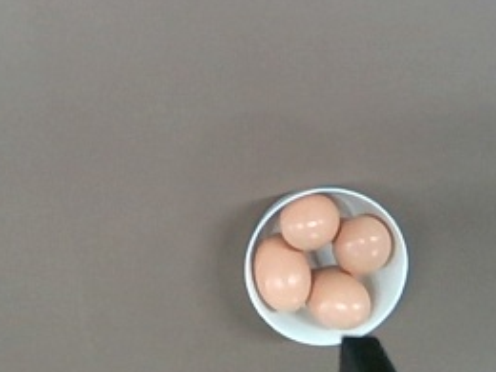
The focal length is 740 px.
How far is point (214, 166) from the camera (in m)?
0.573
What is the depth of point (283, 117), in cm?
57.0
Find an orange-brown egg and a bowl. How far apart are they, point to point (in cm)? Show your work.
Orange-brown egg: at (340, 304), depth ≈ 52.6 cm
Bowl: at (388, 281), depth ≈ 54.8 cm
Offset in the image plane ≈ 4.2 cm
Depth offset = 54.8 − 52.6 = 2.2 cm
Total distance = √(offset in the image plane² + depth offset²) = √(4.2² + 2.2²) = 4.7 cm
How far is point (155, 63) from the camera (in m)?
0.564
